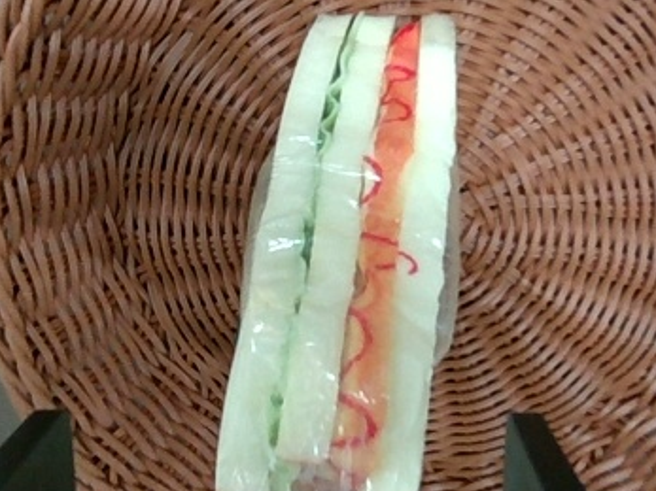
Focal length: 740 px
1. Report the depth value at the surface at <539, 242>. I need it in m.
Roughly 0.262 m from the viewpoint.
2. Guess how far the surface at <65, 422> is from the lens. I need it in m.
Maybe 0.150 m.
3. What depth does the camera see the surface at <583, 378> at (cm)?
27.7 cm.
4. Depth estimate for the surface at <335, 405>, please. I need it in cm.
17.3 cm or so.
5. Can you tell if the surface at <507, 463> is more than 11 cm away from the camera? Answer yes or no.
yes
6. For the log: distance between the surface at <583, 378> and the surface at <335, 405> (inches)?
It's about 5.6 in.
